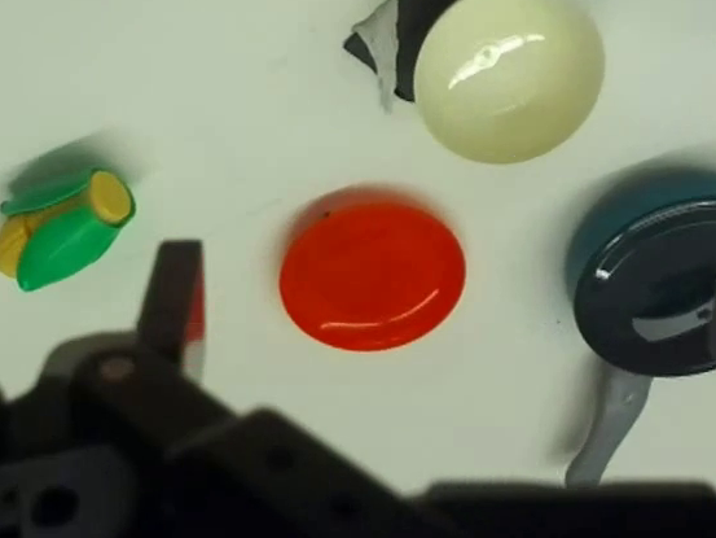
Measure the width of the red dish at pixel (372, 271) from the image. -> Roughly 9.7cm
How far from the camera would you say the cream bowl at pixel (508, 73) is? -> Roughly 42.0cm
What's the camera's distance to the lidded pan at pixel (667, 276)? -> Roughly 47.2cm
